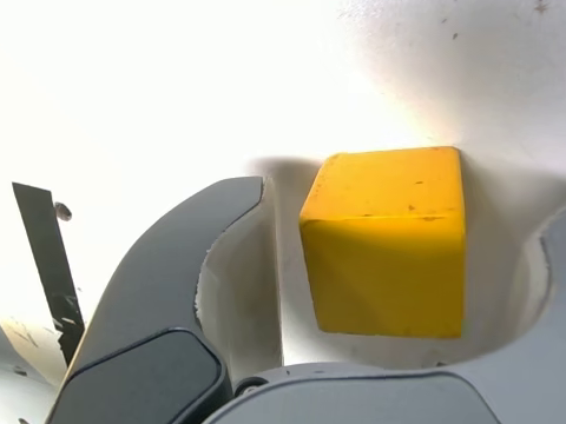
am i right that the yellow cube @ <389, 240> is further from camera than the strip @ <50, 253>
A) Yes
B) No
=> B) No
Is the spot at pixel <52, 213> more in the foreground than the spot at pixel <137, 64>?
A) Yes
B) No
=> B) No
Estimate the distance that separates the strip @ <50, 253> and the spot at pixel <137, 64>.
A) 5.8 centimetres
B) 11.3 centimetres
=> B) 11.3 centimetres
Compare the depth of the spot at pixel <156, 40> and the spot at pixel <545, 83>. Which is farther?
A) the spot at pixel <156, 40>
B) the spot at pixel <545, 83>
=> A) the spot at pixel <156, 40>
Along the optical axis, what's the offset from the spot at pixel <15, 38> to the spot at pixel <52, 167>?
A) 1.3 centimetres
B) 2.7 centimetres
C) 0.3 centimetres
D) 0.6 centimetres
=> B) 2.7 centimetres
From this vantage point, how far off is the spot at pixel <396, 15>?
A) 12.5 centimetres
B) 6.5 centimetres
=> A) 12.5 centimetres
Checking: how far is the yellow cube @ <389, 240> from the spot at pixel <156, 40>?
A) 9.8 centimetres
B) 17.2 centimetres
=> A) 9.8 centimetres
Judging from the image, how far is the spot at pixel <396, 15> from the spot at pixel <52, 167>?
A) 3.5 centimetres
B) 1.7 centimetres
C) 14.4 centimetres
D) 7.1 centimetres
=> C) 14.4 centimetres
